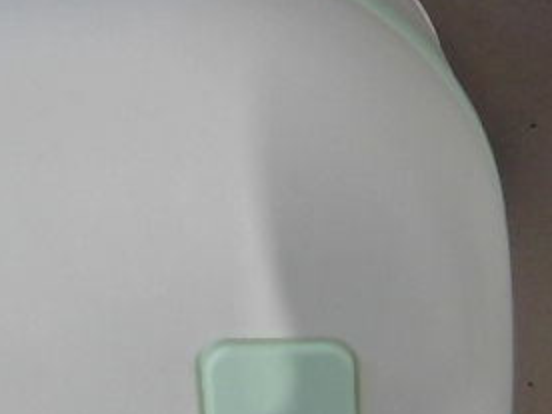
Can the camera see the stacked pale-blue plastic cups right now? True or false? false
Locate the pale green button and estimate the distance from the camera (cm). (273, 393), 15.2 centimetres
